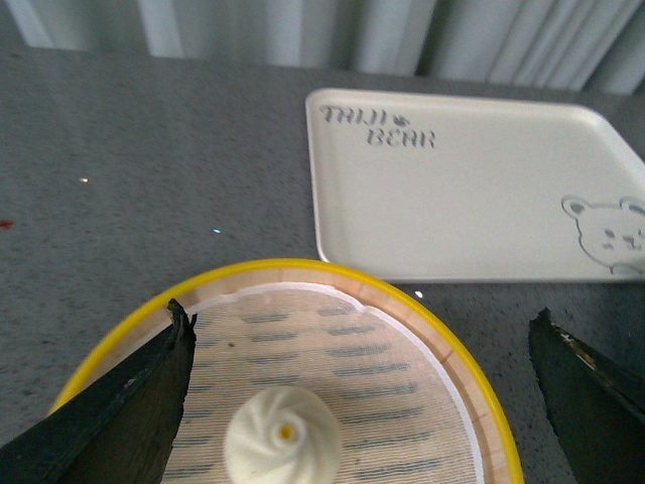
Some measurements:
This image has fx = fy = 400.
Question: Please report the distance between the lens and pixel (324, 44).
Answer: The range from the camera to pixel (324, 44) is 52.5cm.

Question: How far is the steamer basket at (426, 330) from the bun at (283, 439)?
Answer: Straight-line distance, the steamer basket at (426, 330) to the bun at (283, 439): 10.1cm.

Question: Please identify which of pixel (269, 112) and the pale woven cloth liner at (303, 344) is nearest the camera.
Answer: Of pixel (269, 112) and the pale woven cloth liner at (303, 344), the camera is closer to the pale woven cloth liner at (303, 344).

Question: Next, the distance between pixel (222, 448) and pixel (289, 300).
Answer: As the crow flies, pixel (222, 448) to pixel (289, 300) is 9.3cm.

Question: What's the additional depth of the steamer basket at (426, 330) compared with the bun at (283, 439)?
Answer: Measured from the camera, the steamer basket at (426, 330) sits behind the bun at (283, 439) by 4.5cm.

Question: Order pixel (383, 37) and pixel (222, 448) by distance to the camera: which is closest?
Answer: Depth-wise, of pixel (383, 37) and pixel (222, 448), the nearer is pixel (222, 448).

